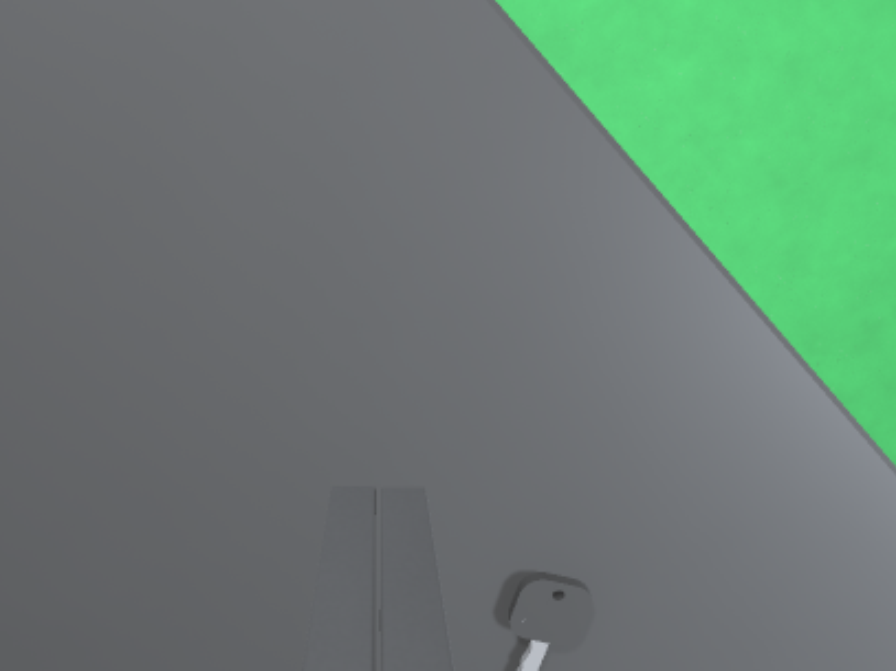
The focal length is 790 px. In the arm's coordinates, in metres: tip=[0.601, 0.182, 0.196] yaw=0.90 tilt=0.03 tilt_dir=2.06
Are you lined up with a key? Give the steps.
Key: pixel (549, 614)
Where the gripper would land: (372, 269)
Gap right in the picture ≈ 0.059 m
Gap up in the picture ≈ -0.121 m
Picture right, in the arm's axes = (cos(yaw), sin(yaw)) = (cos(0.90), sin(0.90)) = (0.622, 0.783)
Picture up, in the arm's axes = (-sin(yaw), cos(yaw)) = (-0.783, 0.622)
Move = gap right · picture right + gap up · picture up = 0.059 · (0.622, 0.783) + (-0.121) · (-0.783, 0.622) = (0.131, -0.029) m
Goal = tip + move = (0.601, 0.182) + (0.131, -0.029) = (0.732, 0.153) m
Length of the move = √(0.131² + (-0.029)²) = 0.134 m
Lined up (within 0.02 m)? 0.134 ≥ 0.02, so no
